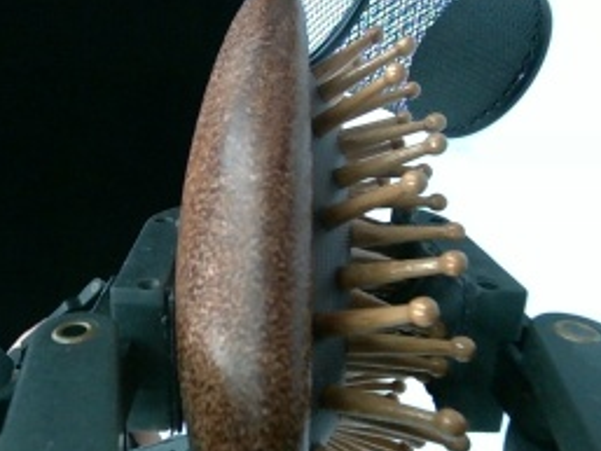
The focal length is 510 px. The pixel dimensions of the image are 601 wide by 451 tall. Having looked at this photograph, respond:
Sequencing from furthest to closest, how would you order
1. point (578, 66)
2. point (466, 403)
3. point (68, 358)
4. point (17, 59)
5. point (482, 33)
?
point (17, 59)
point (482, 33)
point (578, 66)
point (466, 403)
point (68, 358)

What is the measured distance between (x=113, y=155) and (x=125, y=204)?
134 millimetres

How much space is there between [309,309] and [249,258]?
0.033 feet

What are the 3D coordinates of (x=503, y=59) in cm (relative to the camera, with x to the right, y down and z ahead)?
(9.1, -7.5, 23.7)

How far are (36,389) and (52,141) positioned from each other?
1277 millimetres

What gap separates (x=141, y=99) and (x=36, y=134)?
284mm

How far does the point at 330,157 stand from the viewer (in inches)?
3.44

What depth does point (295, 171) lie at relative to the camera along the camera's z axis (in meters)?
0.067

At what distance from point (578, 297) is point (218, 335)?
0.173m

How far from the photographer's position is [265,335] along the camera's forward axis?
0.061 metres

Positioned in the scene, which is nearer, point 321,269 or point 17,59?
point 321,269

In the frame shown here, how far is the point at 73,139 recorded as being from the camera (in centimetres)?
120.8

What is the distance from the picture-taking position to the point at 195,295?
0.064m

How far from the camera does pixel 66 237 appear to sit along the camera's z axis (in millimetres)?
1232

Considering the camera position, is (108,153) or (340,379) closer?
(340,379)

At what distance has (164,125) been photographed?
1.352 metres

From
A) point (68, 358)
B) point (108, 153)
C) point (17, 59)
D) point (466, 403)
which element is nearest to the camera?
point (68, 358)

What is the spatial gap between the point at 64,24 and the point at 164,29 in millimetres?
263

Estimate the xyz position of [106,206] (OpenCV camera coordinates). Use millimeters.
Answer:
(-507, -49, 1283)

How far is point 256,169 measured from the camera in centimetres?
6.6

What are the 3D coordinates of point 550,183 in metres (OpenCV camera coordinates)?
(0.100, -0.017, 0.215)

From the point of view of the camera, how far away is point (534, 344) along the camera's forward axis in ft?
0.250

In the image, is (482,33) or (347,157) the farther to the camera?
(482,33)
